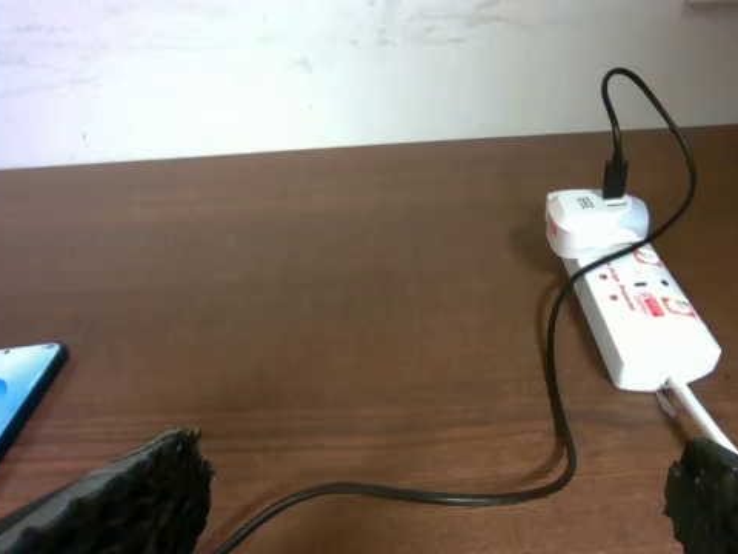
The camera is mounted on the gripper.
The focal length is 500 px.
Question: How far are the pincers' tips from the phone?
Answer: approx. 35.2 cm

